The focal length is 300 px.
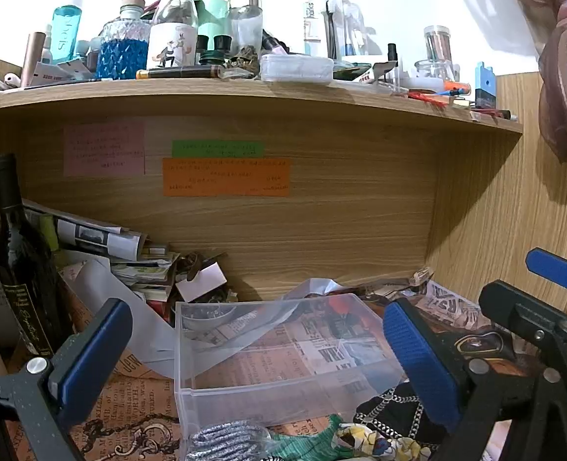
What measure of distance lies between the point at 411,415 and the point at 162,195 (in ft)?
1.49

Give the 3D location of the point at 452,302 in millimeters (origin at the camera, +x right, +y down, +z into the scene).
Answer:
(340, 146, 529)

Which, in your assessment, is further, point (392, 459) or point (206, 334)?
point (206, 334)

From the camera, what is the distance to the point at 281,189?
50.5cm

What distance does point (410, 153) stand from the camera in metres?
0.55

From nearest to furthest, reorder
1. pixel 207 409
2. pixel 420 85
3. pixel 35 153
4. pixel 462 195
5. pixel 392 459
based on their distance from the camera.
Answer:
pixel 392 459
pixel 207 409
pixel 420 85
pixel 35 153
pixel 462 195

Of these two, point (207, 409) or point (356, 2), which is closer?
point (207, 409)

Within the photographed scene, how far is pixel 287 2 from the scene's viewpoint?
42.8cm

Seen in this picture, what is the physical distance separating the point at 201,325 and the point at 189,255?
4.83 inches

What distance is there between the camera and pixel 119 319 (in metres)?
0.09

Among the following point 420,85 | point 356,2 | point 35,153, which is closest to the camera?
point 420,85

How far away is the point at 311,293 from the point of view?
56.5cm

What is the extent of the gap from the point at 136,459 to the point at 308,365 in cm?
25.4

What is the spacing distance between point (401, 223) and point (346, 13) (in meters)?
0.41

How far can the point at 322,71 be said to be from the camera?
23.8 cm

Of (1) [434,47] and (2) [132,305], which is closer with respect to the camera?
(2) [132,305]

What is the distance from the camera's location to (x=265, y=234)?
1.706 ft

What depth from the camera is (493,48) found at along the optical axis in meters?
0.39

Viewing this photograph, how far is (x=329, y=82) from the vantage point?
248 millimetres

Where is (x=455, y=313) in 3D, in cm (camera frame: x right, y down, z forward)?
(34.0, 16.5, 51.3)

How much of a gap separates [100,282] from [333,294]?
1.362 ft

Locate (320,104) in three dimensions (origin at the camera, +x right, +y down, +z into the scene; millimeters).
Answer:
(40, -128, 290)

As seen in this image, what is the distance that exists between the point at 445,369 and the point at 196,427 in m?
0.27
